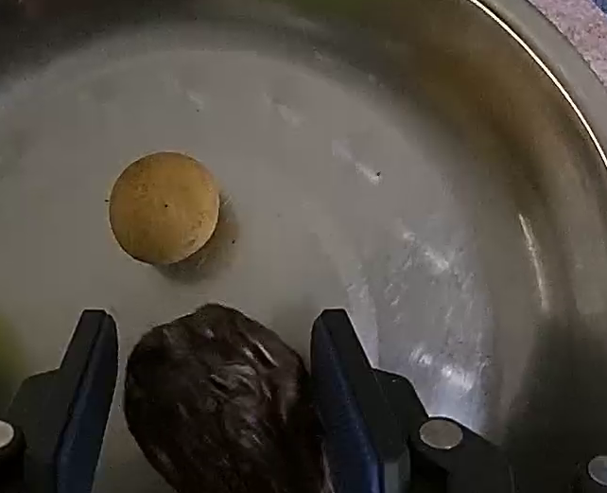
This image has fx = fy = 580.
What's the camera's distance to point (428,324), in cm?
13.1

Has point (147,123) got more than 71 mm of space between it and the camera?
Yes

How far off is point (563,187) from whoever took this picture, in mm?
114

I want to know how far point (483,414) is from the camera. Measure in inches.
4.8

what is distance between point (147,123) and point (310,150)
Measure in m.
0.047

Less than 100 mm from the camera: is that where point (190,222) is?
No

